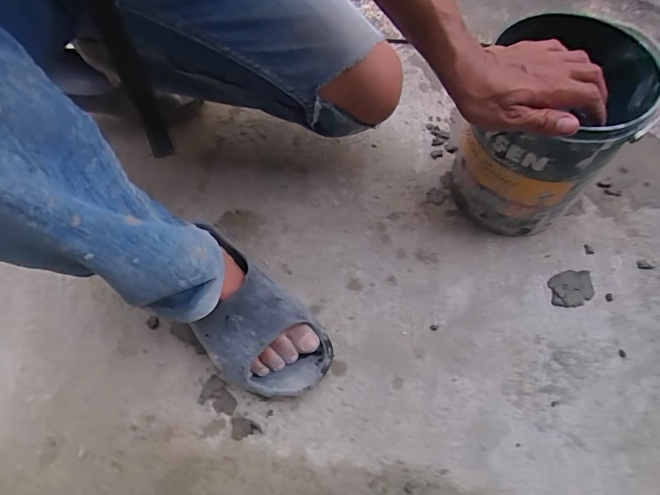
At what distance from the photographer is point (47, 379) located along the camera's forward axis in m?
0.50

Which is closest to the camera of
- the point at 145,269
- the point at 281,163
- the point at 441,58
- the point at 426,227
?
the point at 145,269

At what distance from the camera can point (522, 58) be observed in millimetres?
366

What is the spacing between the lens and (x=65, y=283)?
1.825 ft

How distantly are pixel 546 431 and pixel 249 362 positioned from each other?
1.084 feet

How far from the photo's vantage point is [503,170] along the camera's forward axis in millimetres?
456

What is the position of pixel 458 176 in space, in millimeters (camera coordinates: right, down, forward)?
(175, -97, 550)

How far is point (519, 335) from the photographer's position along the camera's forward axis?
1.620 ft

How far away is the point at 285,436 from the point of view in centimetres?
46.6

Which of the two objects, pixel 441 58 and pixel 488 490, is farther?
pixel 488 490

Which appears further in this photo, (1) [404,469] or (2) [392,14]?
(1) [404,469]

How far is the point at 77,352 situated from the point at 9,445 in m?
0.11

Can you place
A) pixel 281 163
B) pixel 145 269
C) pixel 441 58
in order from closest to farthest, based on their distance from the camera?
pixel 145 269
pixel 441 58
pixel 281 163

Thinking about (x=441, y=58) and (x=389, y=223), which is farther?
(x=389, y=223)

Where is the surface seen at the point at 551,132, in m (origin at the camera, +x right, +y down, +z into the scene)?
(0.203, -0.106, 0.367)

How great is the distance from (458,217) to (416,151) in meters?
0.13

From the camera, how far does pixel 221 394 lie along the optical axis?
488 mm

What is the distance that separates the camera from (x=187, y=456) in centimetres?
46.6

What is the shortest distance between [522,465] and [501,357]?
0.367 feet

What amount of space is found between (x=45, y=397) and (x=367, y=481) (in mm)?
381

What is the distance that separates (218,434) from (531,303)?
407 mm

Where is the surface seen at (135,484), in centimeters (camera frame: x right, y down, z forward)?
(-20.6, 25.2, 45.4)

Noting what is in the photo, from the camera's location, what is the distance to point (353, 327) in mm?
519
